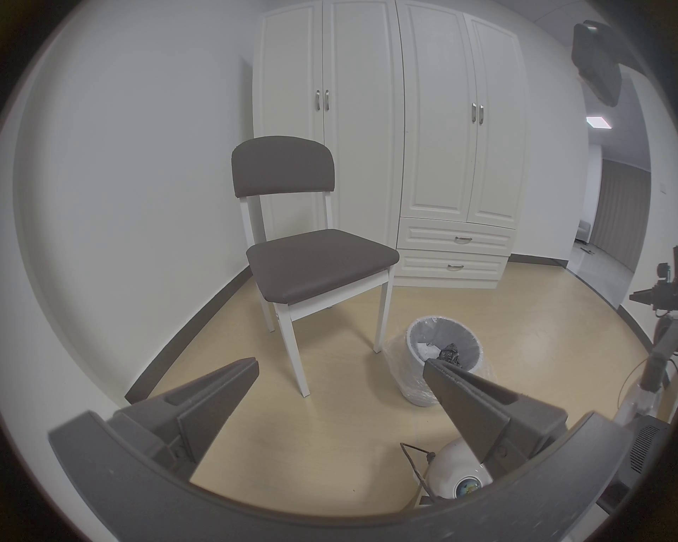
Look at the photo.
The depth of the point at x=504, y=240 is 887 mm.
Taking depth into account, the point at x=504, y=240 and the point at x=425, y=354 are 963 mm apart.
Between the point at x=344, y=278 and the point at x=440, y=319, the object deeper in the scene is the point at x=440, y=319.
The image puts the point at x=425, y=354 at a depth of 513 mm.
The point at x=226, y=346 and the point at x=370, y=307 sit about 745 mm from each other.
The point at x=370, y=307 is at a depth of 979 mm.
